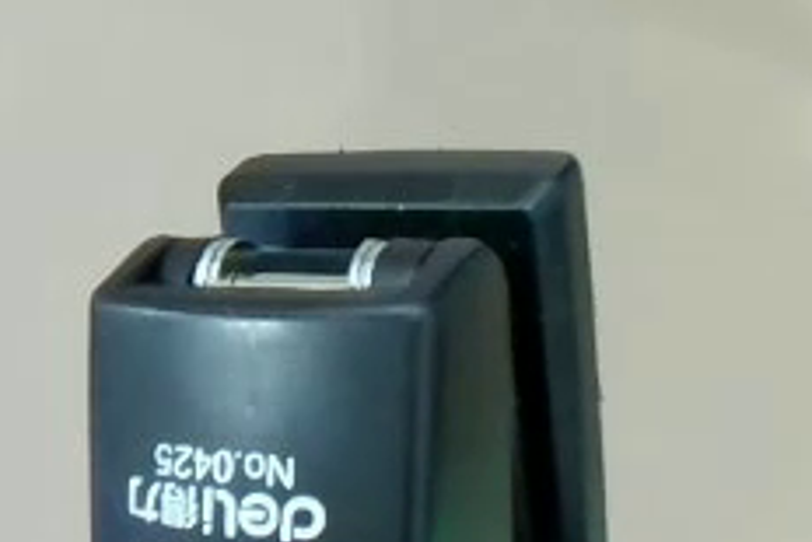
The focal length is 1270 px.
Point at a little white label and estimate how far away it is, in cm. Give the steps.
Position in the image: (211, 494)
Edges: (127, 484), (319, 502)
Span in the image = sqrt((319 - 127)**2 + (502 - 484)**2) = 193 px
True span ~ 1.4 cm
Distance = focal length * true span / span in the image = 1270 * 1.4 / 193 = 9.2 cm
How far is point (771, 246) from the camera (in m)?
0.345
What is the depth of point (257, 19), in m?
0.361
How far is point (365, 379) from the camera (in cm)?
8.6
